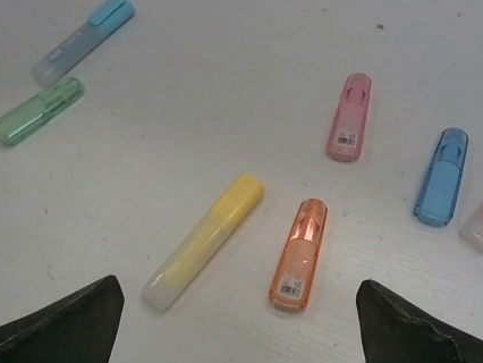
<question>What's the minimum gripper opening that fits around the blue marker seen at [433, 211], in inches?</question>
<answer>0.9</answer>
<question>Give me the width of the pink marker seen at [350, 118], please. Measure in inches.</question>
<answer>1.0</answer>
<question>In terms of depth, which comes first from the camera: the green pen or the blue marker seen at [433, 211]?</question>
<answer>blue marker</answer>
